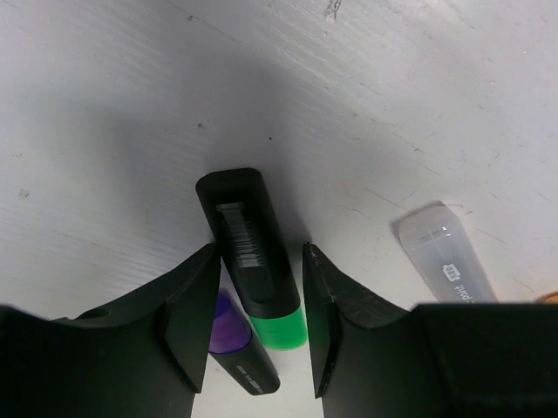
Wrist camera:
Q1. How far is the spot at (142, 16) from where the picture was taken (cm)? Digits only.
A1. 9.0

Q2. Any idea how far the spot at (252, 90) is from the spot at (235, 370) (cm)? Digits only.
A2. 15.9

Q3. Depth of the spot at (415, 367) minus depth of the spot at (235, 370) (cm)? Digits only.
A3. -16.2

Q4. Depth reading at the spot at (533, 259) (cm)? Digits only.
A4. 15.9

